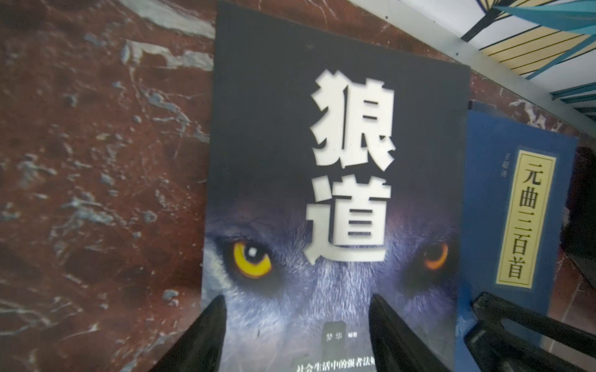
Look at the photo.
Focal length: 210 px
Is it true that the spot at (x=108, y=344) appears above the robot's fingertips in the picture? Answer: No.
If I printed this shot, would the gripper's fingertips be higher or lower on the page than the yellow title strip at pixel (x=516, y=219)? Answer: The gripper's fingertips are lower in the shot.
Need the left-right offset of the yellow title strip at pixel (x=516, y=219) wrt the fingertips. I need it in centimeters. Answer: Probably 15.2 cm to the right.
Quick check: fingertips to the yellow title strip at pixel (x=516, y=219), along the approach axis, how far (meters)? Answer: 0.056 m from the fingertips.
